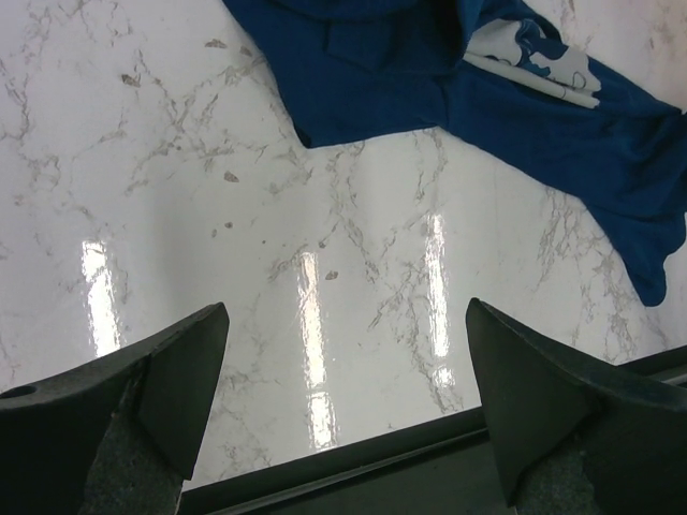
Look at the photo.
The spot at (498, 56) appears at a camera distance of 34.9 cm.
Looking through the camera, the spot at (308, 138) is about 31.5 cm away.
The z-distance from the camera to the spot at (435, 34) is 32.5 cm.
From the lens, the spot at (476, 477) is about 38.9 cm away.
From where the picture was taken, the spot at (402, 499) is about 35.9 cm away.
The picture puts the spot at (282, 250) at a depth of 31.2 cm.
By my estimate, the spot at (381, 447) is 35.4 cm from the camera.
